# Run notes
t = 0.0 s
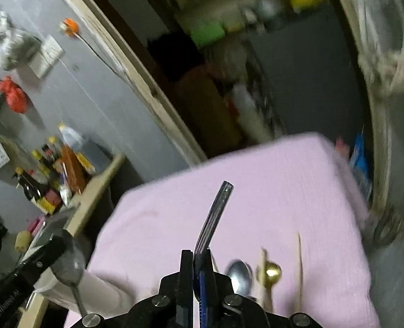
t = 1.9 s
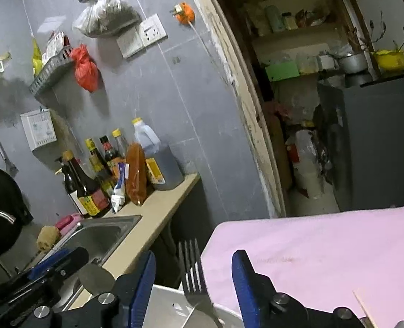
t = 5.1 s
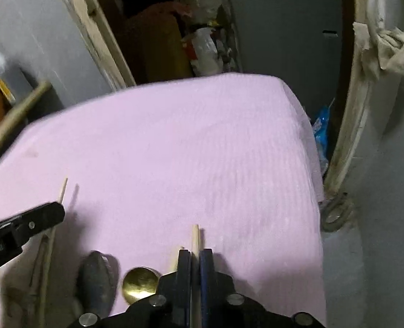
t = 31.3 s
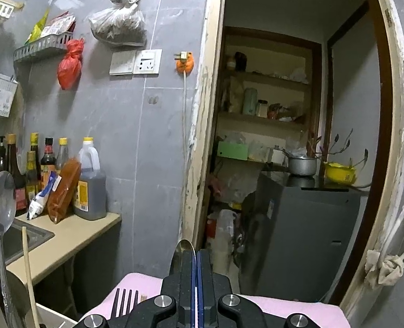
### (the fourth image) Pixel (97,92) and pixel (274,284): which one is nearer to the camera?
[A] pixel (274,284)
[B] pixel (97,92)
[B]

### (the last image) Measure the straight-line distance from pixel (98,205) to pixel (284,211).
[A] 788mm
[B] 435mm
[A]

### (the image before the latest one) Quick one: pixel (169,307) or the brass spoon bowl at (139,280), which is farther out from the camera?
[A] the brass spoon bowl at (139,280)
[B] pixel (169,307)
[A]

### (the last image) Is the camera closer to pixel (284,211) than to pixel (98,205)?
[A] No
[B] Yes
[A]

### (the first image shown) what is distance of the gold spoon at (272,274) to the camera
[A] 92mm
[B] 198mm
[B]

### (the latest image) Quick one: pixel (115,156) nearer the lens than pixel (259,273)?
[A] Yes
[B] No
[A]

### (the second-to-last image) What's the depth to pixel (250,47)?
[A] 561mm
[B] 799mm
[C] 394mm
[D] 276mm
[B]

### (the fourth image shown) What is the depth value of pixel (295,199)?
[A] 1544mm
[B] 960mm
[B]

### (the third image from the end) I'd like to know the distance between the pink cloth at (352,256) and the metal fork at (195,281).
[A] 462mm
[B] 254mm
[B]

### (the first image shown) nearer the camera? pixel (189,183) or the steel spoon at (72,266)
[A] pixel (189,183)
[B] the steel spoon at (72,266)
[B]

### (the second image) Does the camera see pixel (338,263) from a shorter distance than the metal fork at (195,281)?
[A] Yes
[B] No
[B]

